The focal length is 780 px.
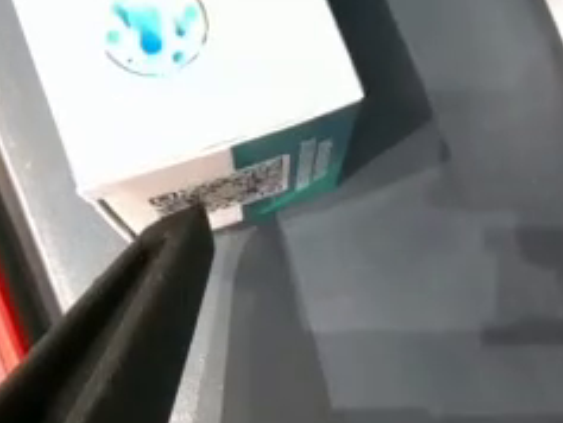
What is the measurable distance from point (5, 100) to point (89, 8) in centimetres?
6.0

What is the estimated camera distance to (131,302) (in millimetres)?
104

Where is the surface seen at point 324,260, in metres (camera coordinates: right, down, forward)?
(0.009, 0.010, 0.157)

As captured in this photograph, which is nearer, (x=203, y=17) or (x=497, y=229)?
(x=203, y=17)

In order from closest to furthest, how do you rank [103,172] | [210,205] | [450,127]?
[103,172] → [210,205] → [450,127]

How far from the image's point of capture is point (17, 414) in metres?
0.089

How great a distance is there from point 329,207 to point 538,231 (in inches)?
1.73

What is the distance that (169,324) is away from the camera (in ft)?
0.363

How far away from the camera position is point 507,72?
164mm

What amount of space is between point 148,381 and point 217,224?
0.181 ft

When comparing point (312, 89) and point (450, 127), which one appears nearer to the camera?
point (312, 89)

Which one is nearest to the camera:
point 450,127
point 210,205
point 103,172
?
point 103,172

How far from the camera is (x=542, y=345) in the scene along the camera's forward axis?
0.152m

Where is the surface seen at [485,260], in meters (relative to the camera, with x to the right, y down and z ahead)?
(0.042, 0.010, 0.156)

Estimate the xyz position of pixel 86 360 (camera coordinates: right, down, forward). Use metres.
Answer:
(-0.022, 0.018, 0.098)

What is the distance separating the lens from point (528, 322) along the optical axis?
15.3 centimetres

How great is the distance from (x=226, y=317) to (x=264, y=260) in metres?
0.013

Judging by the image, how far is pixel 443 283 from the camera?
0.155 m

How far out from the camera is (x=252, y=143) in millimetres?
112

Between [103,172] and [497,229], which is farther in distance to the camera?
[497,229]

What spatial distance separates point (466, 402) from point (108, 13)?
95mm

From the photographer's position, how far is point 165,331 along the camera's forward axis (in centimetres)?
10.9

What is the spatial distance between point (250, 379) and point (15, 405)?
0.224 ft
